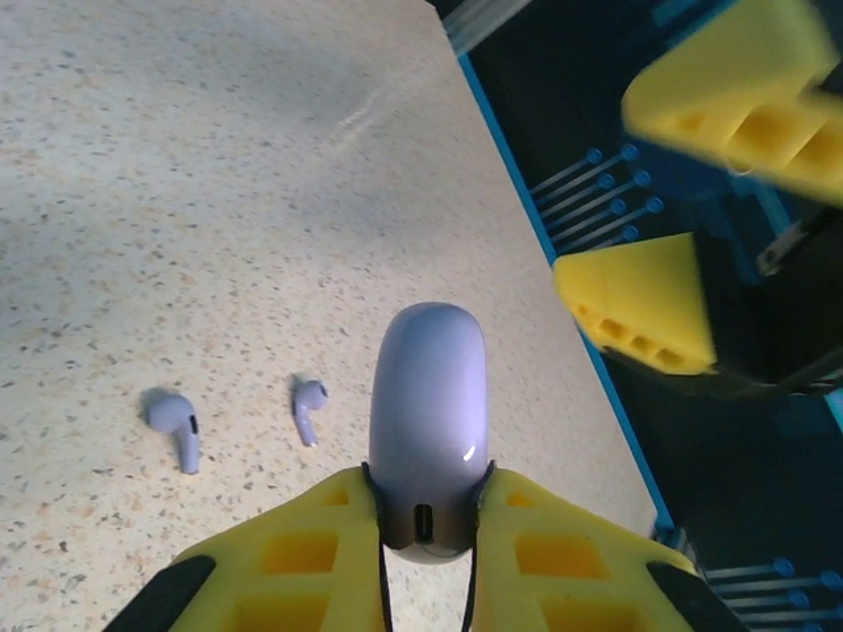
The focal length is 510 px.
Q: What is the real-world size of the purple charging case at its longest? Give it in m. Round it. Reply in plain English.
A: Best guess, 0.04 m.
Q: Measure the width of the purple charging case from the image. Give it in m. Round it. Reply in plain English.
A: roughly 0.02 m
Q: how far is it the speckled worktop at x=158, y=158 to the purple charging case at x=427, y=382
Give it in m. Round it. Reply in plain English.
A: Just about 0.24 m.
